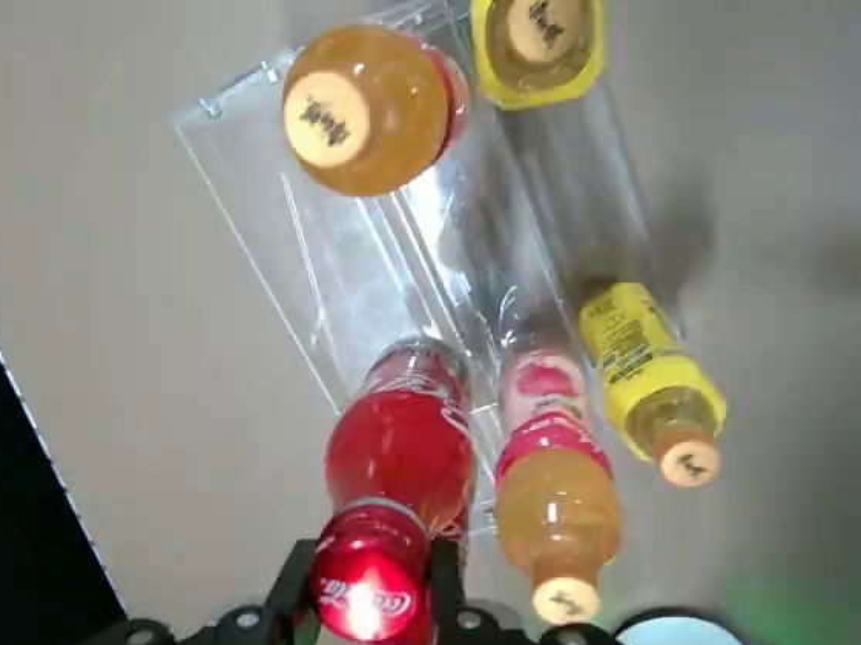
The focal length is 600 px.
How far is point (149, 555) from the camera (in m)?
0.721
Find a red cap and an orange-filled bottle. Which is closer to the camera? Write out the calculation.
Red cap: pixel (373, 545), depth ≈ 12.9 cm
Orange-filled bottle: pixel (557, 513), depth ≈ 29.5 cm
Compare the depths: 12.9 < 29.5
Closer to the camera: red cap
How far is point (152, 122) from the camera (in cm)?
49.4
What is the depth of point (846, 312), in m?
0.473
